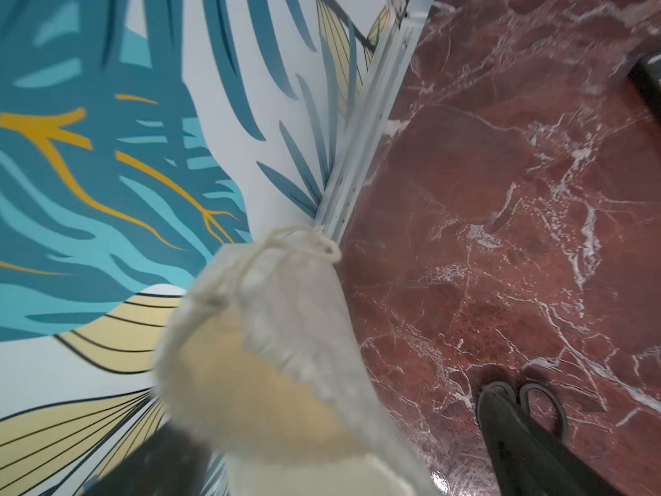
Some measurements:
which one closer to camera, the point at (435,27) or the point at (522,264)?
point at (522,264)
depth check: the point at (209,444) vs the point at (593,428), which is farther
point at (593,428)
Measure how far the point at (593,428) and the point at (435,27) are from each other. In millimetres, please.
403
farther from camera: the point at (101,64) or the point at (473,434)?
point at (473,434)
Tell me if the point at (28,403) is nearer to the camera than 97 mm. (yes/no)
No
